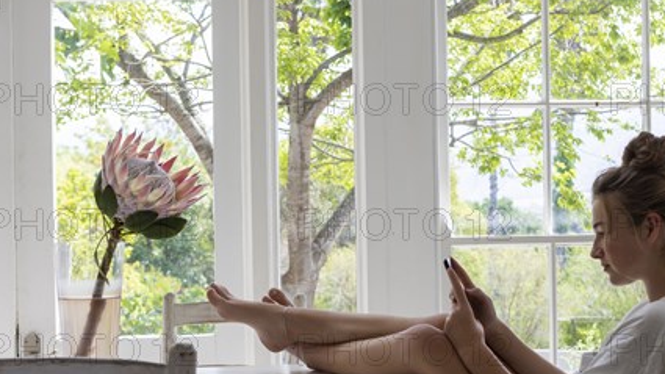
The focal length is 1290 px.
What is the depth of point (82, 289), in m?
2.916
